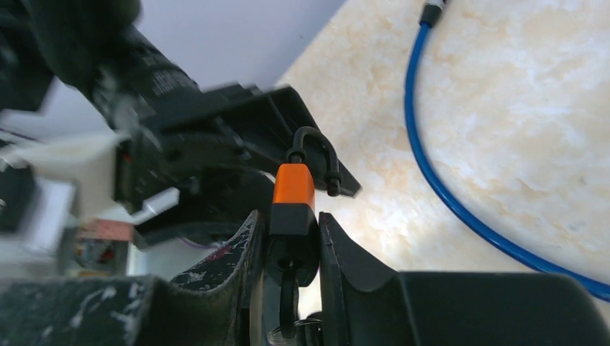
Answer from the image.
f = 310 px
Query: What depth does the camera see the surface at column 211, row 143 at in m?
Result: Approx. 0.146 m.
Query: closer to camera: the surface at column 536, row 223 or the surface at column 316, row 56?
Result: The surface at column 536, row 223.
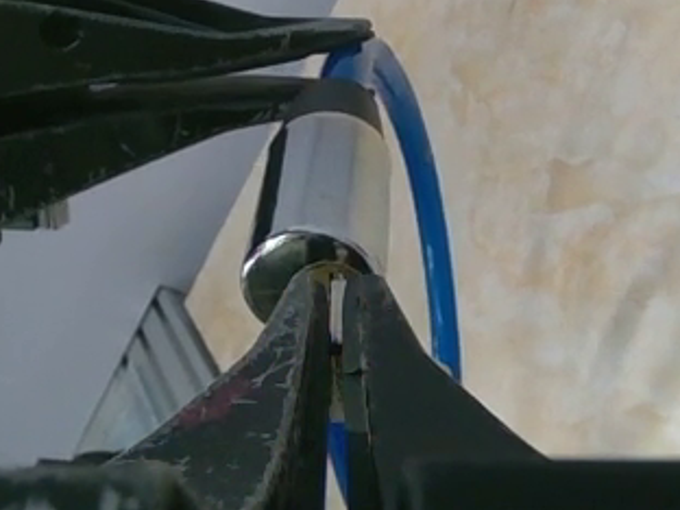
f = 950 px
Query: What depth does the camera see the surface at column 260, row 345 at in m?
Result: Approx. 0.112 m.
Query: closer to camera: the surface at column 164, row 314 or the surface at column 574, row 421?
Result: The surface at column 574, row 421.
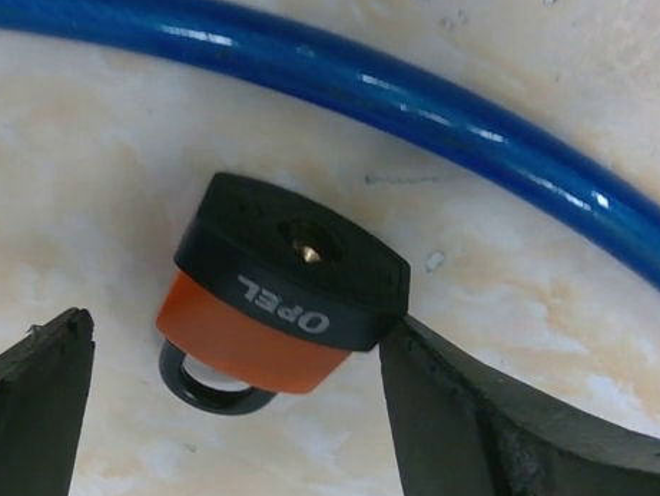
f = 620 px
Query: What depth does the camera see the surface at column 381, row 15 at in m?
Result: Approx. 0.108 m.
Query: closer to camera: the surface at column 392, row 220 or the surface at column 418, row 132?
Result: The surface at column 418, row 132.
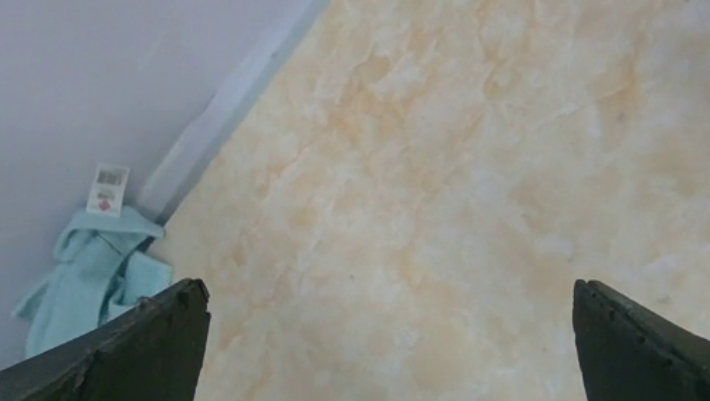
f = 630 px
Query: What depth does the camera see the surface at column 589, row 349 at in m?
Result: Approx. 0.132 m.
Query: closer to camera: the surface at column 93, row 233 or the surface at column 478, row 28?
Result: The surface at column 478, row 28.
